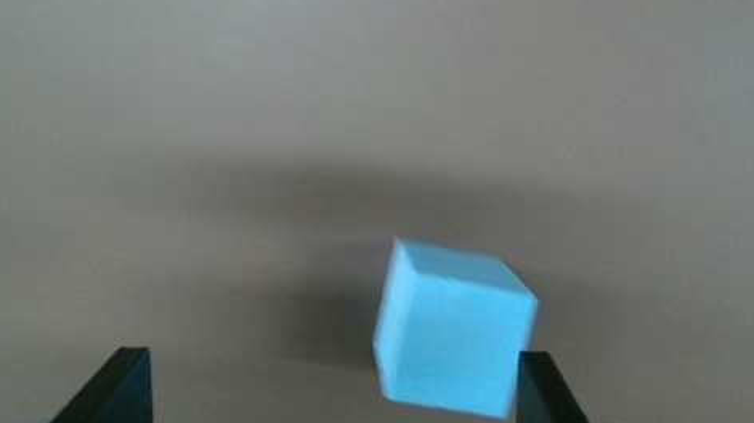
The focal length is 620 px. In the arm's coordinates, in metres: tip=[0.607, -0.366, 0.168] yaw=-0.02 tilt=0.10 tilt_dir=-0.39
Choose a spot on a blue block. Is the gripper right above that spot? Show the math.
Blue block: pixel (458, 311)
Spot straight below the gripper: (326, 204)
Gap right in the picture ≈ 0.054 m
Gap up in the picture ≈ -0.031 m
Picture right, in the arm's axes = (cos(yaw), sin(yaw)) = (cos(-0.02), sin(-0.02)) = (1.000, -0.020)
Picture up, in the arm's axes = (-sin(yaw), cos(yaw)) = (0.020, 1.000)
Move = gap right * picture right + gap up * picture up = 0.054 * (1.000, -0.020) + (-0.031) * (0.020, 1.000) = (0.053, -0.032) m
Goal = tip + move = (0.607, -0.366) + (0.053, -0.032) = (0.660, -0.398) m
Length of the move = sqrt(0.053^2 + (-0.032)^2) = 0.062 m
Lined up (within 0.02 m)? 0.062 >= 0.02, so no
